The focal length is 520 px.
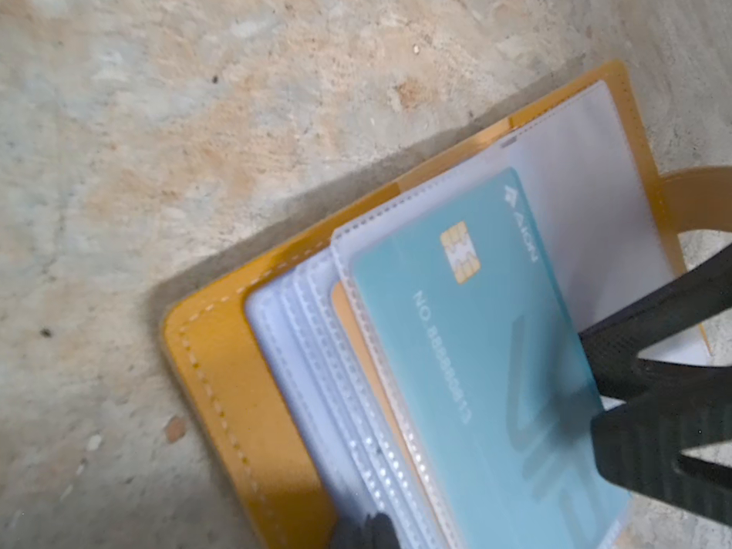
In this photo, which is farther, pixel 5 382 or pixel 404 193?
pixel 404 193

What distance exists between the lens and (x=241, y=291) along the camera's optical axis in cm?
9.0

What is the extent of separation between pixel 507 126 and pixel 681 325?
0.202 feet

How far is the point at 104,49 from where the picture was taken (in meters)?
0.087

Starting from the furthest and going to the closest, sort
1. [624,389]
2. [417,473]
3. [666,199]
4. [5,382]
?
[666,199] > [624,389] > [417,473] > [5,382]

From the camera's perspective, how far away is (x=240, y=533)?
0.093 metres

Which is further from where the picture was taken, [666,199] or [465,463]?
[666,199]

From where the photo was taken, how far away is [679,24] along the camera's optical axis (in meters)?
0.223

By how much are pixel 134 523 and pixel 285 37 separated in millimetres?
90

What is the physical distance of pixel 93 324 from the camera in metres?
0.083

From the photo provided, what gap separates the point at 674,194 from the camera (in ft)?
0.571

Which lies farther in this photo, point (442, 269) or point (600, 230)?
point (600, 230)

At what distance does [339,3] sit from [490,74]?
0.166ft

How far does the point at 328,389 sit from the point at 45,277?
0.049 metres

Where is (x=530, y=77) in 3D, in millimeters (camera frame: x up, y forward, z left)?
(57, 156, -50)

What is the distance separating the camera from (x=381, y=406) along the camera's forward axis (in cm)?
9.7

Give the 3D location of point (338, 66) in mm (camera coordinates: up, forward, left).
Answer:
(44, 115, 6)

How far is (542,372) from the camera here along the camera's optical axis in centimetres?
12.3

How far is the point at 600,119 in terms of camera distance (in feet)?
0.508

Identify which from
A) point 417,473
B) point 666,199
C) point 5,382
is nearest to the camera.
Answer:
point 5,382

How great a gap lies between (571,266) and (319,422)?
0.080m

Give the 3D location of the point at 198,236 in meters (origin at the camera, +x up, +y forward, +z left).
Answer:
(0.007, 0.094, 0.031)

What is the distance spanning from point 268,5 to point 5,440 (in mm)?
88
